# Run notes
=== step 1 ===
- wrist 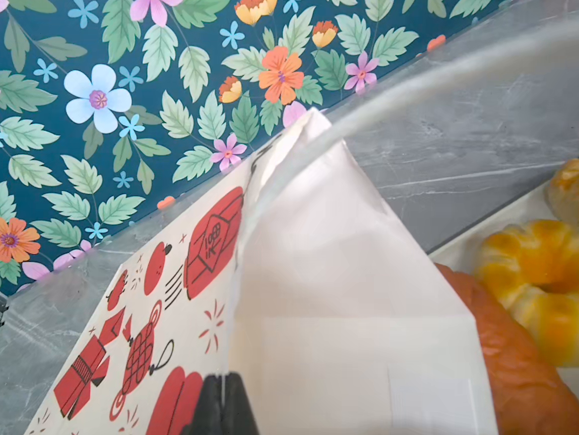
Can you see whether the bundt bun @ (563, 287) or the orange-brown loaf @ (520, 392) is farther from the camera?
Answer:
the bundt bun
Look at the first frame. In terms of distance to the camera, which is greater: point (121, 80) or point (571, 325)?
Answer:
point (121, 80)
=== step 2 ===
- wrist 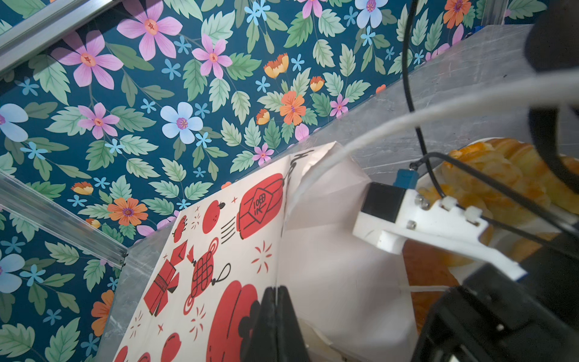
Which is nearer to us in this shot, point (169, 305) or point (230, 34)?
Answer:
point (169, 305)
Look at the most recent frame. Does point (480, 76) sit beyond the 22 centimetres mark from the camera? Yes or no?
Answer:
yes
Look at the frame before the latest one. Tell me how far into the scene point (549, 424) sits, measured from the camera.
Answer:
21.2 centimetres
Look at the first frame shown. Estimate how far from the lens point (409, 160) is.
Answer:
42.7 centimetres
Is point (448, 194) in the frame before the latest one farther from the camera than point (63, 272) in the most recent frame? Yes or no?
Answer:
no
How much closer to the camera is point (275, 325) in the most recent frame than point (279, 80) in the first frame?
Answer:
44.3 centimetres
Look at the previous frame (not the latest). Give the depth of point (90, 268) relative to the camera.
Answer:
46.9 centimetres
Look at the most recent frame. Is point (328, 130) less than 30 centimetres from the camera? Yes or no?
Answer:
no
